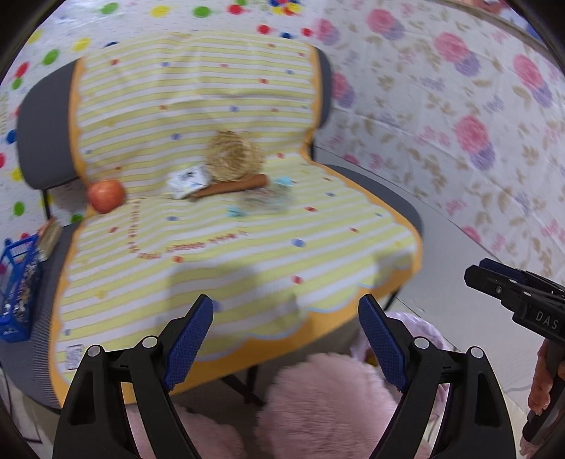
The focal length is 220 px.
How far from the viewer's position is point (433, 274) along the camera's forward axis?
24.70 inches

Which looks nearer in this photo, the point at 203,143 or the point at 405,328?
the point at 405,328

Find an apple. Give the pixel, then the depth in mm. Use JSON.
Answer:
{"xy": [106, 196], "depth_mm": 300}

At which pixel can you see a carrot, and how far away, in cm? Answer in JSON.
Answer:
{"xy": [237, 185], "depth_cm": 36.7}

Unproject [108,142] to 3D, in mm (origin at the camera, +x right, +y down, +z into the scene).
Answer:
(-334, -187, 281)

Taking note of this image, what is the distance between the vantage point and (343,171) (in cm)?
50.9

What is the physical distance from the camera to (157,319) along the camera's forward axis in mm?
176

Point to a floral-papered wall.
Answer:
(459, 124)

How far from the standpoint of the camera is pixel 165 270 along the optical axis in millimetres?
216

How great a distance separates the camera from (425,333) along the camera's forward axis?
40.4 cm

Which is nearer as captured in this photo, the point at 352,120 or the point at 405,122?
the point at 405,122

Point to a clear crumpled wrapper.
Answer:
(265, 203)

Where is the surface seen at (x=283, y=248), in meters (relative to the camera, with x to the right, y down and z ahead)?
(-0.001, 0.010, 0.271)

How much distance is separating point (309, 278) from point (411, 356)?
18.1 cm

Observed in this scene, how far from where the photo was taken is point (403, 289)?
29.70 inches

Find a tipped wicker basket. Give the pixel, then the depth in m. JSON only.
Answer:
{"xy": [233, 159], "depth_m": 0.355}

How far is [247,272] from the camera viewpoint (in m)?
0.236

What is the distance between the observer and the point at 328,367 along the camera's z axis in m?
0.184

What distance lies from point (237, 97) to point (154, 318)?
429 millimetres

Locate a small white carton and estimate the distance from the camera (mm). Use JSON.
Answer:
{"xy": [189, 182], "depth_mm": 337}

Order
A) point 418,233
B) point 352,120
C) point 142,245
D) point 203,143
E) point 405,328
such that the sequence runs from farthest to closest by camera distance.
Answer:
1. point 352,120
2. point 203,143
3. point 418,233
4. point 142,245
5. point 405,328

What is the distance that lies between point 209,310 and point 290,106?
1.630 feet

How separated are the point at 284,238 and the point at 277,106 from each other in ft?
1.121
